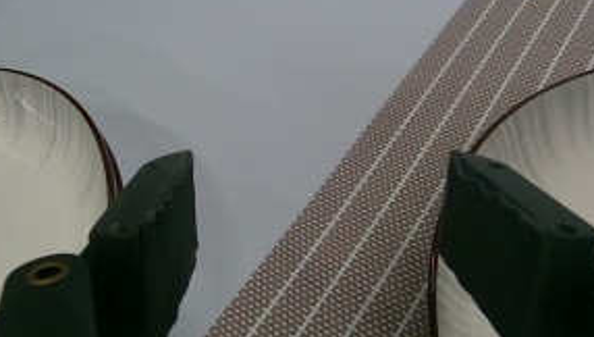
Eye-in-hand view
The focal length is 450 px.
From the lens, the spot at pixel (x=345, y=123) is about 7.5 in away.
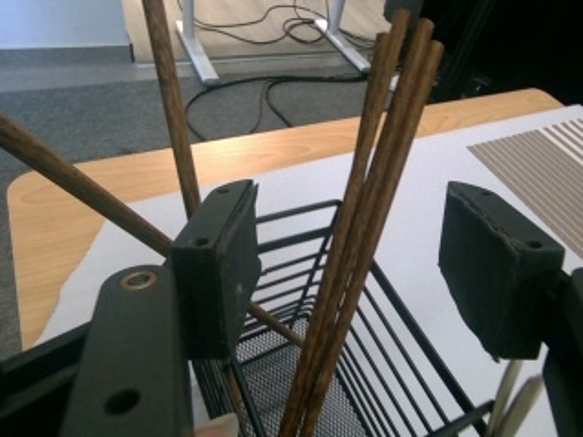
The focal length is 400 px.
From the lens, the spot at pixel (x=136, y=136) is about 54.0 in away.
